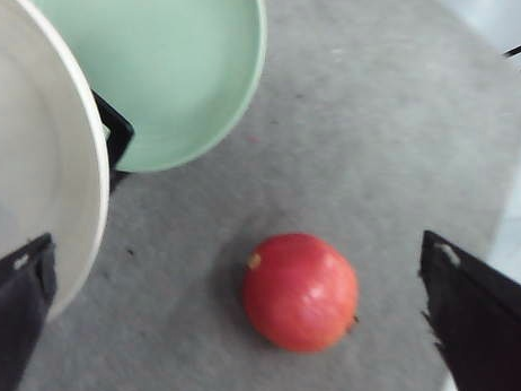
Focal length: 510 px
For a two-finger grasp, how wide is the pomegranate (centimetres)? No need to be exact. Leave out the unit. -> 8
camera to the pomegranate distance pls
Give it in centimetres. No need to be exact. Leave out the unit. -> 35
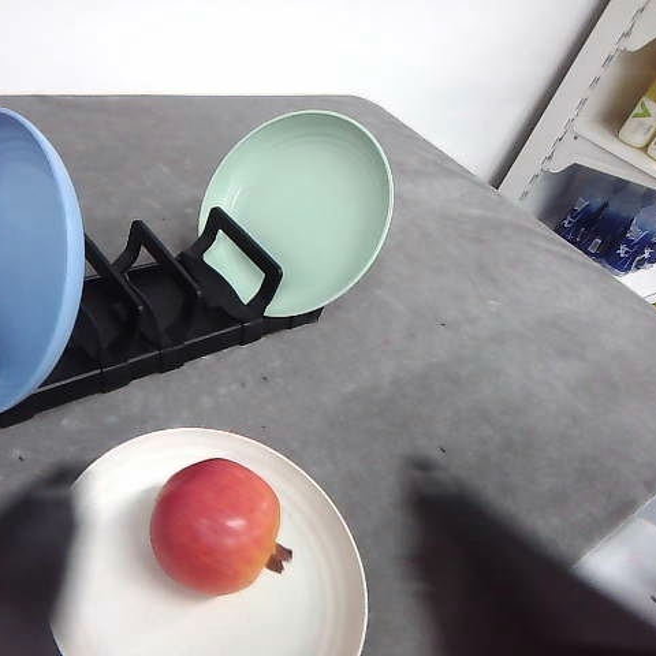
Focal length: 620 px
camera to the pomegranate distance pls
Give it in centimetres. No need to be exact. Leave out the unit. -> 36
